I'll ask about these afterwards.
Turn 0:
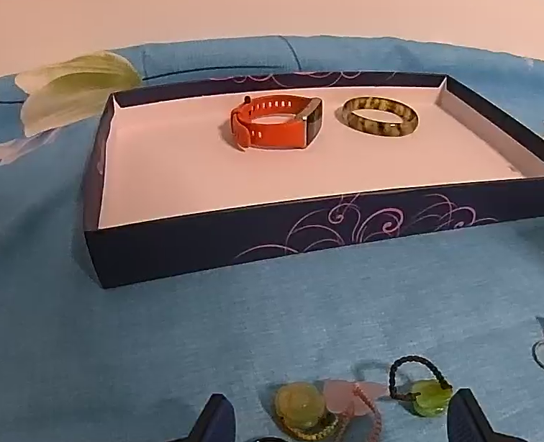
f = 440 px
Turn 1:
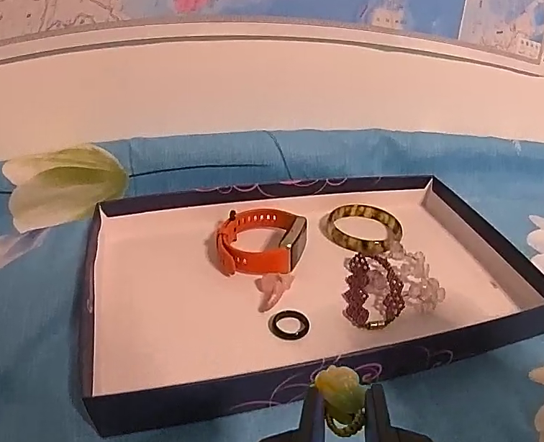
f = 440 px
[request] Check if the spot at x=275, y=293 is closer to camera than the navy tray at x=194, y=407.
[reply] Nope
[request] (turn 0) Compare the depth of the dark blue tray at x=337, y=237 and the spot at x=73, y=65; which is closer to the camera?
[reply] The dark blue tray at x=337, y=237
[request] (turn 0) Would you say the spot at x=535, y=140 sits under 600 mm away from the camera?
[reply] Yep
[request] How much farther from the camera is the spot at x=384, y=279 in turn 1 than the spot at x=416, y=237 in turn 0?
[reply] 70 mm
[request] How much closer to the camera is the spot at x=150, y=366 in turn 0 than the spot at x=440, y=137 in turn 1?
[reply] 317 mm
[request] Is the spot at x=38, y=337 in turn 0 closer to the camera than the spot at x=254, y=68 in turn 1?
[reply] Yep
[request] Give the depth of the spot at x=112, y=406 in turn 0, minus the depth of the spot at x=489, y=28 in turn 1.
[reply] -286 mm
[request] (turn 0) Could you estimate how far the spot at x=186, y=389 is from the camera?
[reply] 150 mm
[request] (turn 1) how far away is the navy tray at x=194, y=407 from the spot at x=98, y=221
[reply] 178 mm
